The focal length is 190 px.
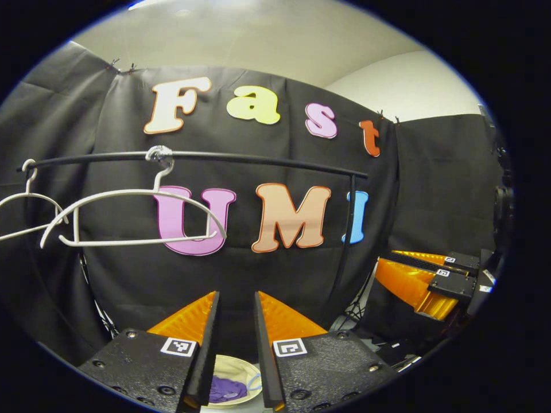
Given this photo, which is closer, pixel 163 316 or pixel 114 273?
pixel 114 273

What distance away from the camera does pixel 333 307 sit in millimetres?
828

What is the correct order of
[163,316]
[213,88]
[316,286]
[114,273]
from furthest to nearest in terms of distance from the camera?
[316,286] → [213,88] → [163,316] → [114,273]

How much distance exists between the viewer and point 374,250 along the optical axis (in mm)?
862

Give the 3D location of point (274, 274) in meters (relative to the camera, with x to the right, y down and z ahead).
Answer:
(0.005, 0.323, 0.727)

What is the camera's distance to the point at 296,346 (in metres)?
0.064

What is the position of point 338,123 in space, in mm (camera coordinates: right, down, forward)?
(353, -490, 838)

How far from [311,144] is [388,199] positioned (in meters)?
0.556

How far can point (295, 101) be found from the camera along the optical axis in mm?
751

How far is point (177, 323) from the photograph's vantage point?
79mm

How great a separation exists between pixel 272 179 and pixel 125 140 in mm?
645

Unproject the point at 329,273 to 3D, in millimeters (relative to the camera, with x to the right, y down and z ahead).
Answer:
(278, 363, 822)

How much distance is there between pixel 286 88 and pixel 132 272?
3.801 feet

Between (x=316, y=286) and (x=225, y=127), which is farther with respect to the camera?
(x=316, y=286)

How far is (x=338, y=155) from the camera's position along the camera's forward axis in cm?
82.7

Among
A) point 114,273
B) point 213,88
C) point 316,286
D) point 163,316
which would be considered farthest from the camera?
point 316,286

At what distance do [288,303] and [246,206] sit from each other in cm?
55.2

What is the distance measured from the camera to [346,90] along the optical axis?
1.435 m

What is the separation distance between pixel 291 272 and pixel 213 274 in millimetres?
336

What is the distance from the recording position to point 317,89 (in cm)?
80.4

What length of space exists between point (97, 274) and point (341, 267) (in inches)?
34.97

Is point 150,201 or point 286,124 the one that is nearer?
point 150,201

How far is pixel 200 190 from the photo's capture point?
620 mm
